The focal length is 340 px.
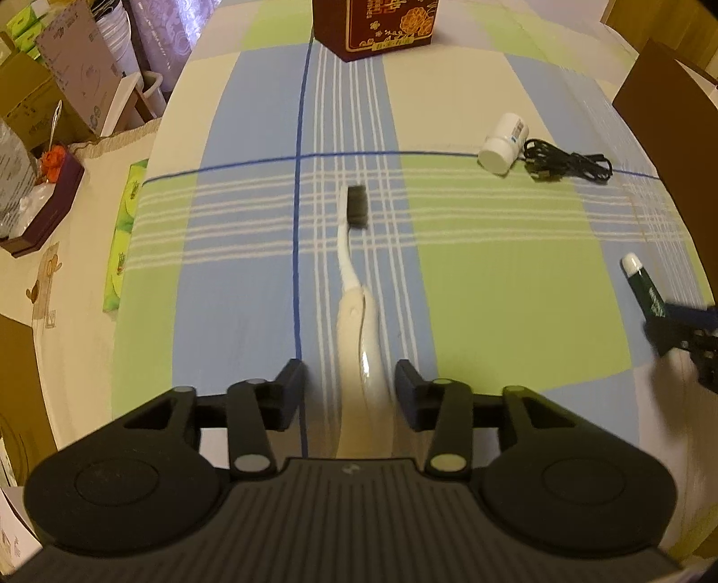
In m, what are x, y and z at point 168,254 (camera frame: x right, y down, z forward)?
(-0.120, -0.022, 0.198)

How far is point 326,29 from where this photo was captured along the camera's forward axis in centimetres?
25.4

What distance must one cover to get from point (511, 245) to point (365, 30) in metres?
0.23

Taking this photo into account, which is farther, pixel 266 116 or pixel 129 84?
pixel 129 84

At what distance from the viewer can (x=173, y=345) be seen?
0.579 ft

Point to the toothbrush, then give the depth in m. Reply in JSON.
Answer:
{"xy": [359, 314], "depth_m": 0.181}

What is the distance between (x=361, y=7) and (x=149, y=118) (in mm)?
1191

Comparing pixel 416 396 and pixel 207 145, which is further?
pixel 207 145

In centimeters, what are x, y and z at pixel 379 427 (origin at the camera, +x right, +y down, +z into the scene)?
(1.4, 7.1, 16.0)

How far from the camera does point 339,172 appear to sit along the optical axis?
219mm

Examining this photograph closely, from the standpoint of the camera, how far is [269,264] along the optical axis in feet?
0.64

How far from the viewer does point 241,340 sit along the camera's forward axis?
7.03 inches

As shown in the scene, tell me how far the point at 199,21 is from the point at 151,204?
52.93 inches

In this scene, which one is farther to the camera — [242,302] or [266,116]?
[266,116]

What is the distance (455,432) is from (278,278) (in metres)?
0.14

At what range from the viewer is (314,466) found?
0.188 feet

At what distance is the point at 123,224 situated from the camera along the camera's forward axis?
0.41 metres

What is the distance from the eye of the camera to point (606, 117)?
26.0 cm
